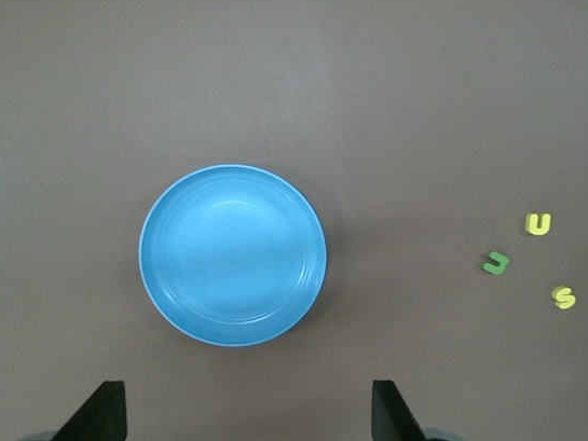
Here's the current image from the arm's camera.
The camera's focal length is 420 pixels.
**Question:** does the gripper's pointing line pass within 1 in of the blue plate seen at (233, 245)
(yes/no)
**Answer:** No

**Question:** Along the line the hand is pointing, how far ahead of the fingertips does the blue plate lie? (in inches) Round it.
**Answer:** 12 in along the approach axis.

